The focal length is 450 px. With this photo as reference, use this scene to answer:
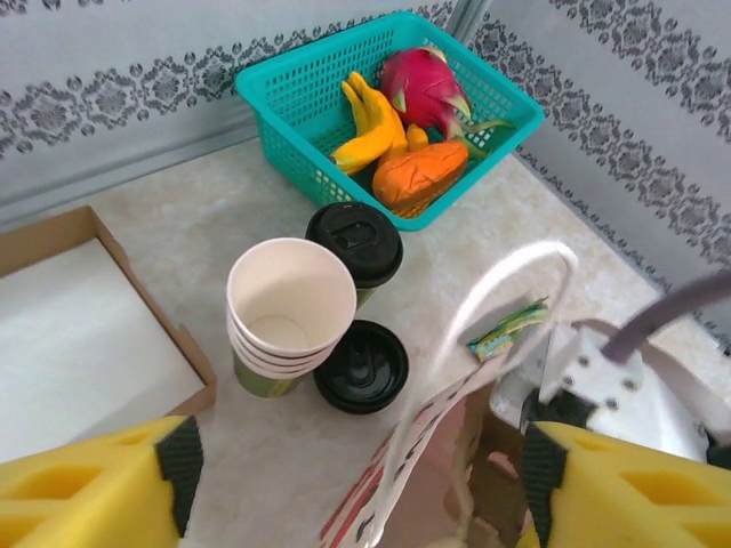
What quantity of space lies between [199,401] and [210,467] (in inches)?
2.32

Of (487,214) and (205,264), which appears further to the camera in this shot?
(487,214)

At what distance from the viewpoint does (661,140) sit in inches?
24.92

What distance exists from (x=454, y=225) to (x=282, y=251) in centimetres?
33.5

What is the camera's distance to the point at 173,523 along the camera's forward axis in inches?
3.27

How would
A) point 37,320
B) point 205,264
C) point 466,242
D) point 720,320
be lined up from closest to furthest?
point 37,320, point 205,264, point 466,242, point 720,320

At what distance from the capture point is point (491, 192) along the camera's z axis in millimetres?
661

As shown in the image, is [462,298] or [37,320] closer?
[37,320]

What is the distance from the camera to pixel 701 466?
0.235ft

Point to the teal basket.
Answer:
(292, 126)

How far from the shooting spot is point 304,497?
0.385m

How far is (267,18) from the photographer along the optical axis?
1.682ft

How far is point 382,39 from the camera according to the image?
2.096ft

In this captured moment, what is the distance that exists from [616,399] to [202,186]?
0.486 metres

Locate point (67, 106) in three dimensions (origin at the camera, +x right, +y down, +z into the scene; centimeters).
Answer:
(-28.4, -16.8, 43.5)

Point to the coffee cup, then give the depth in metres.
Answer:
(354, 238), 0.391 metres

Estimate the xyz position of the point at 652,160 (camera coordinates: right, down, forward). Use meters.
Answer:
(0.432, -0.172, 0.652)

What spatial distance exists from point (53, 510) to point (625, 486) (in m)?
0.080

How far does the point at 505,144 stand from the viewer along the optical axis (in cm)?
55.0
